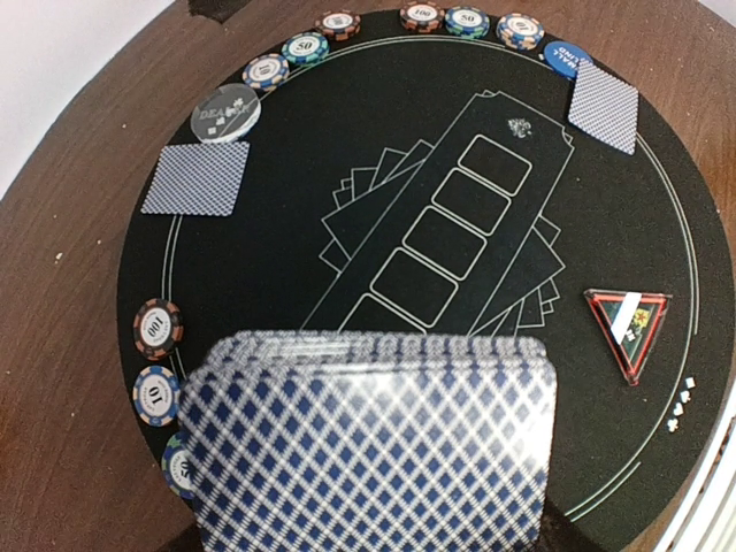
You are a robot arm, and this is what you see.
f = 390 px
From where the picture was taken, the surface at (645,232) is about 9 inches away.
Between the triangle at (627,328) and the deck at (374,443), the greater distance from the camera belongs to the triangle.
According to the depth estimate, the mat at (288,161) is 10 inches from the camera.
